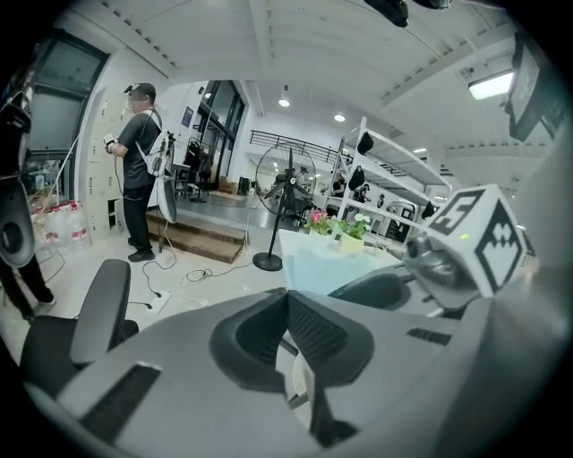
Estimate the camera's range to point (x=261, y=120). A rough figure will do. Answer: about 6.0 meters
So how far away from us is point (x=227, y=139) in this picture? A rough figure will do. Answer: about 5.0 meters
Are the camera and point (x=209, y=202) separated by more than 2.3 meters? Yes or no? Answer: yes
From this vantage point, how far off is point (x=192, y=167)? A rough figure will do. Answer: about 2.8 meters
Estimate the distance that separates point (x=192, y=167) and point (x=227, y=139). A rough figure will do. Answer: about 3.1 meters
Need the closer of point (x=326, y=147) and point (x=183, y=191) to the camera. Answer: point (x=183, y=191)
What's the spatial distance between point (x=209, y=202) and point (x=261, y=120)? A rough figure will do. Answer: about 6.0 meters
